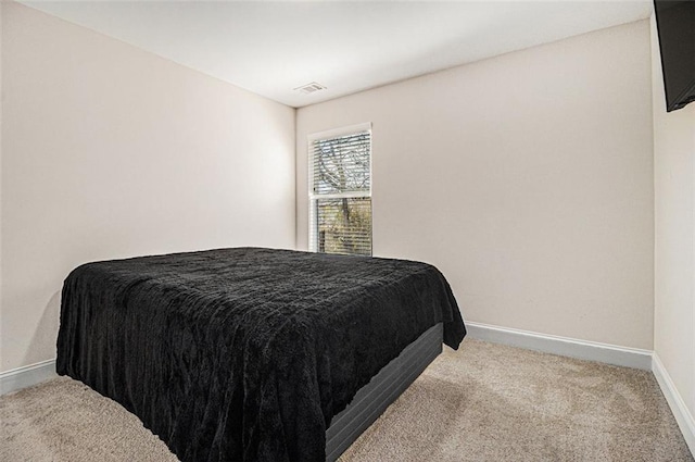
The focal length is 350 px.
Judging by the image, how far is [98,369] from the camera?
74.2 inches

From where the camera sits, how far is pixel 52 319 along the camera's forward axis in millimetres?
2336

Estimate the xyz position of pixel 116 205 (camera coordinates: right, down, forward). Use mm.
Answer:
(-1736, -188, 2641)

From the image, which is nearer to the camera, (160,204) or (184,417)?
(184,417)

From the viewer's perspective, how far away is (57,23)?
233 cm

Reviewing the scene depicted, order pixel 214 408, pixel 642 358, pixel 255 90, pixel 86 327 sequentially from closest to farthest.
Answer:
pixel 214 408 < pixel 86 327 < pixel 642 358 < pixel 255 90

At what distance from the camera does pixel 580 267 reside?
2.58 meters

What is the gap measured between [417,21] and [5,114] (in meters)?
2.65

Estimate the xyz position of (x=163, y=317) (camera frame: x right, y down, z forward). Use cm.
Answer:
(-76, 36, 145)

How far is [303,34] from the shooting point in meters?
2.54

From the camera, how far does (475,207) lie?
301 cm

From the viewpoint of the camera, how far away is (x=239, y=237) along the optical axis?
3.64 metres

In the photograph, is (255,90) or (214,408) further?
(255,90)

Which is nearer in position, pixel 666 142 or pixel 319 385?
pixel 319 385

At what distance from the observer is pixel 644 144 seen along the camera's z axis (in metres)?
2.33

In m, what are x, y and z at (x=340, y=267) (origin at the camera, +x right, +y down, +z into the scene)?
(-0.04, 0.22, 2.14)

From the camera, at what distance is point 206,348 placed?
125cm

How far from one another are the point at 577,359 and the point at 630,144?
5.08 feet

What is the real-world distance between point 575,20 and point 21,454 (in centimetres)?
391

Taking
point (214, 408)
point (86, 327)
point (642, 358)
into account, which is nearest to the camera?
point (214, 408)

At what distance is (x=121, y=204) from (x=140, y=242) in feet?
1.07

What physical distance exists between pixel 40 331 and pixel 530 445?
2.94m

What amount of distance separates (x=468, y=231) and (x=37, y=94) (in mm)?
3257
